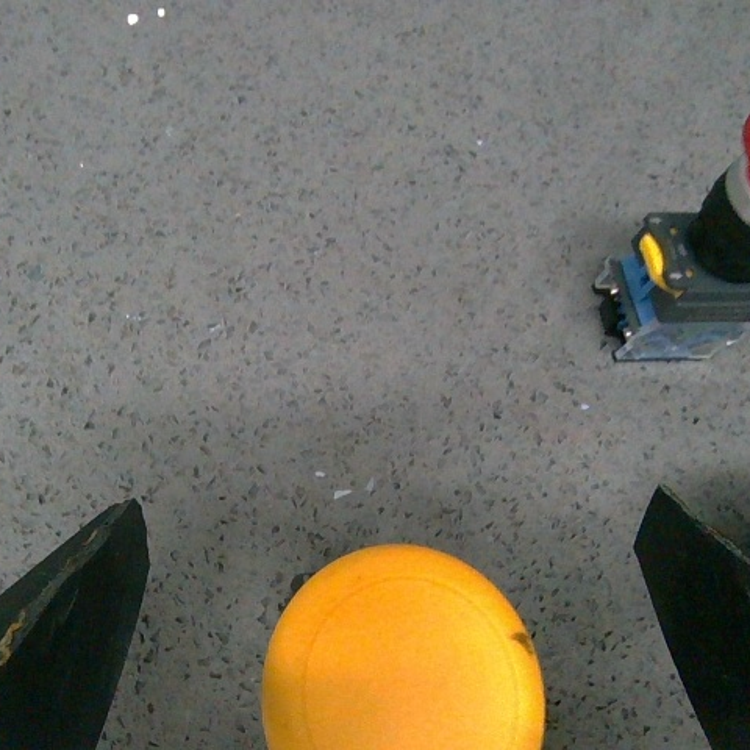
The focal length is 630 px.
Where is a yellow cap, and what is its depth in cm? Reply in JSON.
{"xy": [400, 652], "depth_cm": 8.3}
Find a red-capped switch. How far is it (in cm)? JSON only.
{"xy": [703, 274], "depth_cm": 16.4}
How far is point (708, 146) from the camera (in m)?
0.242
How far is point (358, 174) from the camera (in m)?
0.219
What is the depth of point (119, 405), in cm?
17.4
